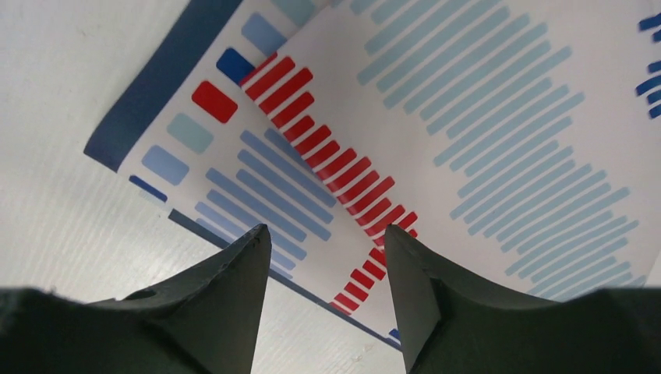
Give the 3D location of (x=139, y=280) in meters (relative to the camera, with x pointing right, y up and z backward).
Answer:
(-0.107, -0.052, -0.184)

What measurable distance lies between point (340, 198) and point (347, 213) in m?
0.016

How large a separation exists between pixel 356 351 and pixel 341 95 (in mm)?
170

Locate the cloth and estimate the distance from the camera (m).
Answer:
[468,117], 0.161 m

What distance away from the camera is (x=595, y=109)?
0.166 meters

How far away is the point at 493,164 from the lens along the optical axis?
171 mm

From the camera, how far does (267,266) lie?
0.456 ft

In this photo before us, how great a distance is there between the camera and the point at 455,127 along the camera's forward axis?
0.530 feet

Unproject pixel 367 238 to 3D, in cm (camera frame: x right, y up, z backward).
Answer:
(2.0, -2.9, -18.8)

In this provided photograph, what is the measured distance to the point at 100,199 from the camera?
16.2 cm

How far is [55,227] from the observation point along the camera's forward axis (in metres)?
0.167

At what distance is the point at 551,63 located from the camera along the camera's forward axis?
0.155m

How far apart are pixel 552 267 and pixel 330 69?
18.1 centimetres

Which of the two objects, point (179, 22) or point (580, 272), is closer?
point (179, 22)

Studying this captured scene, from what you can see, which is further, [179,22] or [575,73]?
[575,73]

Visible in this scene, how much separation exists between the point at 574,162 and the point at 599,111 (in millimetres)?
28

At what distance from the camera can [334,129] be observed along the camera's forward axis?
153 mm

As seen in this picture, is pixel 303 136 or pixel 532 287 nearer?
pixel 303 136
